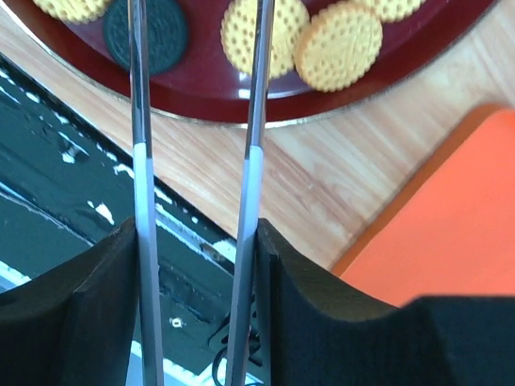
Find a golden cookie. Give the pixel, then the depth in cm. (285, 26), 21 cm
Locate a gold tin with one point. No gold tin visible
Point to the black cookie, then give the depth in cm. (163, 31), 21 cm
